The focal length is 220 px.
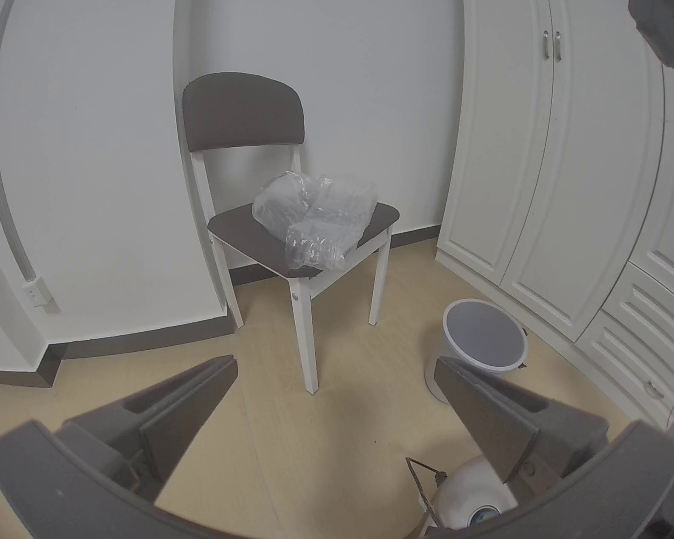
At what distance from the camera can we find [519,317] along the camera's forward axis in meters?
0.778

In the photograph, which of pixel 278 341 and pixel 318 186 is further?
pixel 278 341

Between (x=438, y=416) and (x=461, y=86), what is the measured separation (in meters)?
1.535

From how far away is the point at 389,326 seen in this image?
79.9cm

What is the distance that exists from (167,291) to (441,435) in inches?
34.44

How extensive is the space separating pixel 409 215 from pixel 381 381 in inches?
36.08

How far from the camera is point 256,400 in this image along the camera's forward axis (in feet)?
1.801

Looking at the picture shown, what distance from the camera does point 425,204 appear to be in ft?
3.999

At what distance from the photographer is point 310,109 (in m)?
0.705

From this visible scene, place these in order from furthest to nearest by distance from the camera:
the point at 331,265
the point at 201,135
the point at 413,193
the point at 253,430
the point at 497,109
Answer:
1. the point at 413,193
2. the point at 497,109
3. the point at 253,430
4. the point at 201,135
5. the point at 331,265

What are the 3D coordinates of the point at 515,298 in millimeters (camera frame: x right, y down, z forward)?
(758, 139, 783)

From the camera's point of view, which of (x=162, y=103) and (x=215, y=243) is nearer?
(x=162, y=103)

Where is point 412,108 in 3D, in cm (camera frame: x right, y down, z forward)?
(36.8, -76.5, 86.1)

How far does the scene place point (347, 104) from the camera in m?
0.746

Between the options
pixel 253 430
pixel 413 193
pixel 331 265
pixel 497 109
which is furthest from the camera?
pixel 413 193

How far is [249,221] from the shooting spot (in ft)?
1.558

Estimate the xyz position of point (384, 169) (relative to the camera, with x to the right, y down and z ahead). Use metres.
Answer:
(0.234, -0.478, 0.983)

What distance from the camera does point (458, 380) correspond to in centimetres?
7.8

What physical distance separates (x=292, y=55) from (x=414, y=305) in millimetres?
1086

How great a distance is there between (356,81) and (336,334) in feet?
3.256

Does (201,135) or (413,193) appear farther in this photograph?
(413,193)

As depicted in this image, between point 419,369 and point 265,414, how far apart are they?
0.472m

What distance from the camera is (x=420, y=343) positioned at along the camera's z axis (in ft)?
2.393
